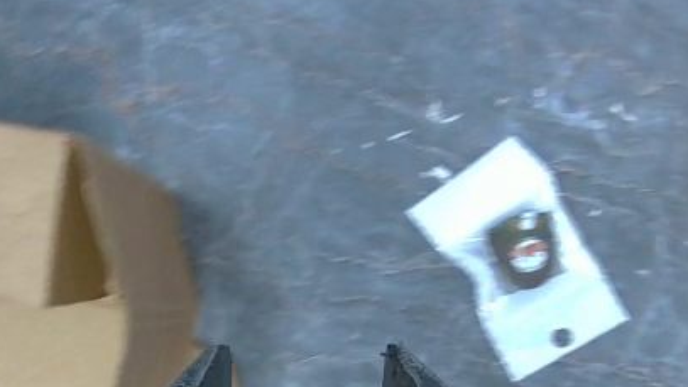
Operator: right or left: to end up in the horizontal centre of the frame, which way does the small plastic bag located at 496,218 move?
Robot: left
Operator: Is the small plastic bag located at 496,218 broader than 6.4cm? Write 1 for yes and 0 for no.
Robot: 0
